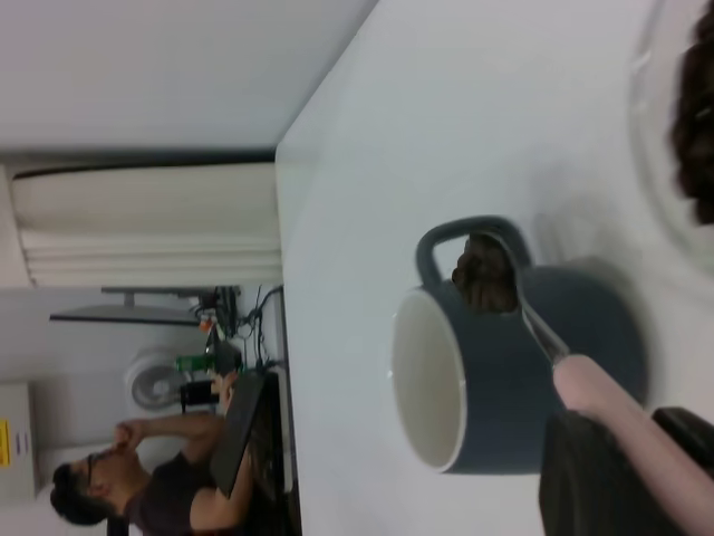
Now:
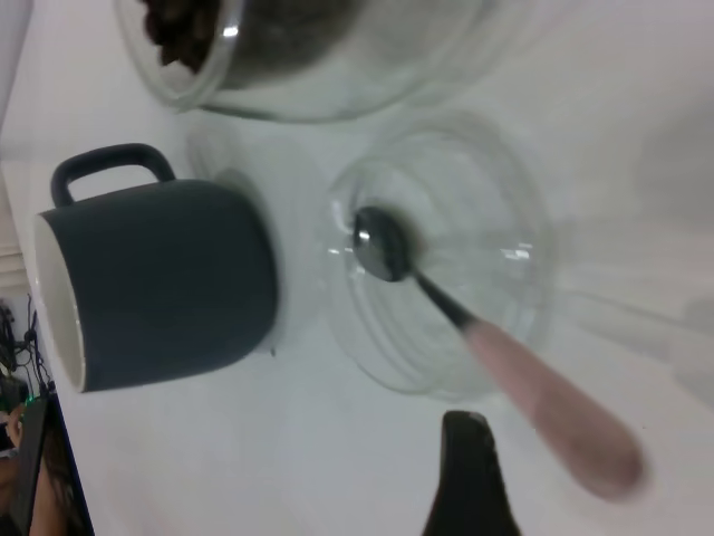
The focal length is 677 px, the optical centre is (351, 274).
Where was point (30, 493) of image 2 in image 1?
[236, 458]
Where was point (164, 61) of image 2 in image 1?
[701, 219]
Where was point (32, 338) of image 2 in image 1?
[258, 317]
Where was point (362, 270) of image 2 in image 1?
out of view
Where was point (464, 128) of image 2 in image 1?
out of view
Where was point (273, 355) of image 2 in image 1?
hidden
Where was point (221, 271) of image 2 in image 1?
hidden
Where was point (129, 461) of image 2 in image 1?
[368, 480]
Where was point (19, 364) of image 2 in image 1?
[239, 335]
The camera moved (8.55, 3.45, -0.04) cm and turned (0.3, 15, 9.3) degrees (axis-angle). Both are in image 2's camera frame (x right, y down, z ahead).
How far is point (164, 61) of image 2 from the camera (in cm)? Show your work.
Match in image 1: (701, 219)
Lens distortion: small
Without the rotation = (701, 219) rotated by (-0.3, -15, -9.3) degrees = (488, 190)
Disparity in x = 488 - 164 = 324 px
Pixels from centre = 488 - 351 = 137 px
Depth = (focal length × move right - pixels from centre × move ahead) / disparity = (677 × 8.55 - 137 × (-0.04)) / 324 = (5788.35 - (-5.48)) / 324 = 5793.83 / 324 = 17.9 cm
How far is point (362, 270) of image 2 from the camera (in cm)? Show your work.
Match in image 1: out of view, so can't triangulate
Estimated depth ≈ 25.8 cm
